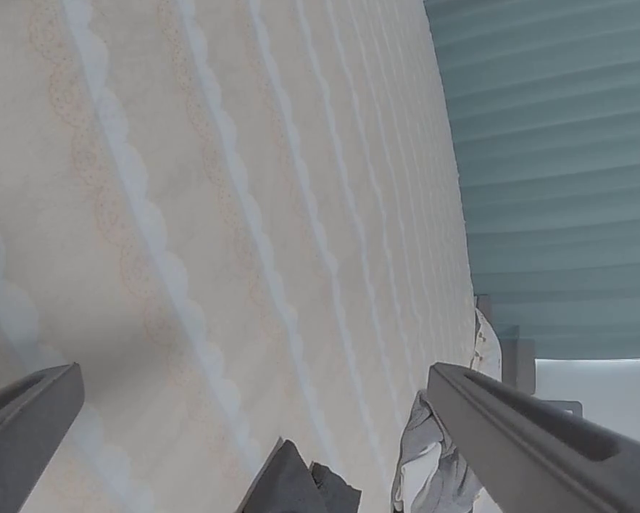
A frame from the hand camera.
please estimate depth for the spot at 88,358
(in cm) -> ~14.1 centimetres
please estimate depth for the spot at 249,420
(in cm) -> ~24.1 centimetres
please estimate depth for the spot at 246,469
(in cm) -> ~23.9 centimetres
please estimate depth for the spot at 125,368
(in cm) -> ~15.8 centimetres
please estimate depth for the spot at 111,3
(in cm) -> ~13.7 centimetres
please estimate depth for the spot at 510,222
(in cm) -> ~157.0 centimetres
